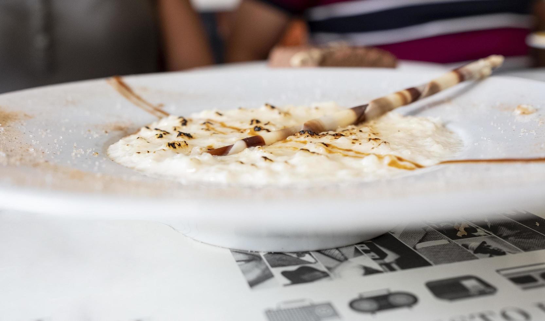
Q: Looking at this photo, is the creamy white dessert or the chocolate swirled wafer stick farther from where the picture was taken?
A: The chocolate swirled wafer stick.
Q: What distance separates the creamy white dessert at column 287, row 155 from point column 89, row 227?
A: 0.080 meters.
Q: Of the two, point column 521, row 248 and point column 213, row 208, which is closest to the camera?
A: Point column 213, row 208.
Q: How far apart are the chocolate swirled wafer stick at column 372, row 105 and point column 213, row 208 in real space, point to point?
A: 0.136 meters.
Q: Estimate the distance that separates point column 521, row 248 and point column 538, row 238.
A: 0.010 meters.
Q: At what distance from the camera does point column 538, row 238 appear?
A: 0.264 meters.
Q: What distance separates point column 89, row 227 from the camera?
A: 0.283 meters.
